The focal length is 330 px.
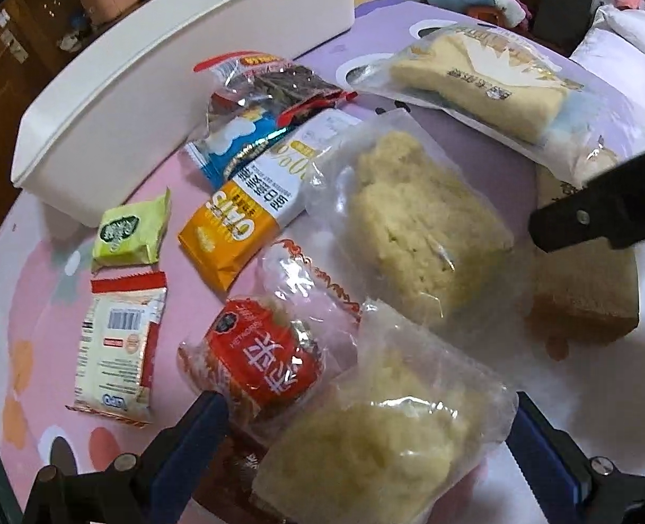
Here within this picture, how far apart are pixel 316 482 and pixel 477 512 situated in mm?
73

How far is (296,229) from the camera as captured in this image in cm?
15.8

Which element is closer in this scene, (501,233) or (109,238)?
(501,233)

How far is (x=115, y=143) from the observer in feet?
0.575

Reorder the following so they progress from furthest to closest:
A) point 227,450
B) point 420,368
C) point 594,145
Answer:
point 594,145 → point 227,450 → point 420,368

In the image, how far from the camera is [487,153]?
0.165 meters

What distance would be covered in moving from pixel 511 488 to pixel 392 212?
0.417 ft

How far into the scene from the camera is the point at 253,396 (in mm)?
109

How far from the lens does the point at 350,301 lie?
0.460 ft

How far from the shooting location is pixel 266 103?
0.572 ft

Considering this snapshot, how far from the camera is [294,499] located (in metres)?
0.091

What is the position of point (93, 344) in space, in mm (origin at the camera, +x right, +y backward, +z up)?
(-135, -151, -42)

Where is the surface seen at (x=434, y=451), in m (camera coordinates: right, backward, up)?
(0.033, -0.081, -0.056)

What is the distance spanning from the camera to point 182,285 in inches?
6.64

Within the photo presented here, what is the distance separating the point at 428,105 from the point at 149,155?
0.620ft

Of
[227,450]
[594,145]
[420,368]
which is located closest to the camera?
[420,368]

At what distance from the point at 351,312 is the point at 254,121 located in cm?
12.1

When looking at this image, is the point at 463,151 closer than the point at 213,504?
No

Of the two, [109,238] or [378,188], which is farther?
[109,238]

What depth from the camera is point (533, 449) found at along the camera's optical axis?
67mm

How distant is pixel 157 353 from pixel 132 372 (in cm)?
1.9

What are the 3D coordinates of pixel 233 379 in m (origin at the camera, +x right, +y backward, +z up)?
(-0.033, -0.110, -0.042)

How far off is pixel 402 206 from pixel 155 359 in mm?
145
